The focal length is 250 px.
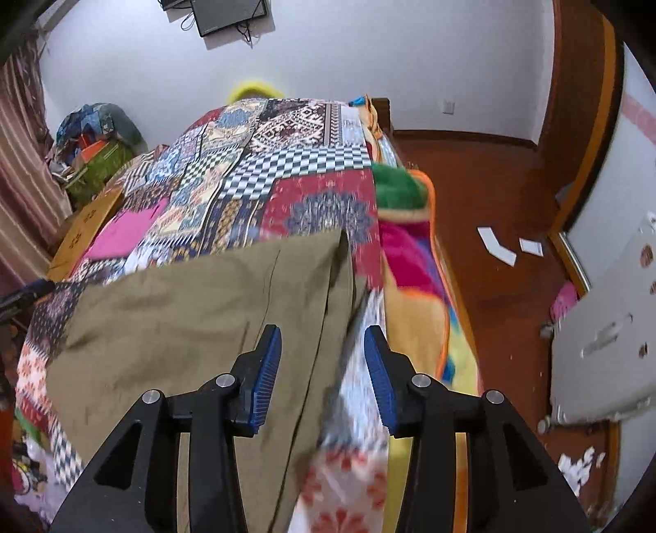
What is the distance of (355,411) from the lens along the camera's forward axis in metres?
0.187

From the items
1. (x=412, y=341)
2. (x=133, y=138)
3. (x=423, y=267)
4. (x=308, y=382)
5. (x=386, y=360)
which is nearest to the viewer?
(x=386, y=360)

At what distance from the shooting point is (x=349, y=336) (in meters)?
0.239

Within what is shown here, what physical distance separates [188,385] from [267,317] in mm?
102

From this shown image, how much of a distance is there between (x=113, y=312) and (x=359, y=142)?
1.671ft

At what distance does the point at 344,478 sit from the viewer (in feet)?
0.479

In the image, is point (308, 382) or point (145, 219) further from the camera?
point (145, 219)

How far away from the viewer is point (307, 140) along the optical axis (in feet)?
1.558

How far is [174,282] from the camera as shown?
0.259 m

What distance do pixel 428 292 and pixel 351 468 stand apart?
0.236 metres

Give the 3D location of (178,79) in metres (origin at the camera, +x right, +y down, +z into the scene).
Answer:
(-0.892, -1.212, 1.054)

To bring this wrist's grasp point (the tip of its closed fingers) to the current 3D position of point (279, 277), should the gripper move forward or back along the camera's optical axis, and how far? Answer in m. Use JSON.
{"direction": "forward", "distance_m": 0.117}

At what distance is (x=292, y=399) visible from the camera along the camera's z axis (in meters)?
0.185

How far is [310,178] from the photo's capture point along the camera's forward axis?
0.391m

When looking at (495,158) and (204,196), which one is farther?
(495,158)

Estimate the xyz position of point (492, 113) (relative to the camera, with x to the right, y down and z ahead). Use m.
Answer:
(1.261, -1.158, 1.251)

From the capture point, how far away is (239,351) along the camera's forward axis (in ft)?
0.718

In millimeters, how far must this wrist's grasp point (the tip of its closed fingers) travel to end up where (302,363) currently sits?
88

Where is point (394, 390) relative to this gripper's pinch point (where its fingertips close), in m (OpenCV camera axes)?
(0.023, 0.002, -0.056)

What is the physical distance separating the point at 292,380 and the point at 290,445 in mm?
55

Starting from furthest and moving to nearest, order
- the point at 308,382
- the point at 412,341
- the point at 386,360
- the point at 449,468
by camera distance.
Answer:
the point at 412,341 > the point at 308,382 > the point at 386,360 > the point at 449,468

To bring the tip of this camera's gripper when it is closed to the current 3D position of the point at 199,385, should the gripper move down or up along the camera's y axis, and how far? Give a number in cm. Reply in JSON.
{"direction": "down", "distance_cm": 6.6}

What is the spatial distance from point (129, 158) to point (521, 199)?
8.586ft

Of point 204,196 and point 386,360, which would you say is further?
point 204,196

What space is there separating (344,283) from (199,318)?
0.156m

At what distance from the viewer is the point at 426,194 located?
0.359 meters

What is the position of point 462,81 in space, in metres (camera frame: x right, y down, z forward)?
(0.936, -1.247, 1.107)
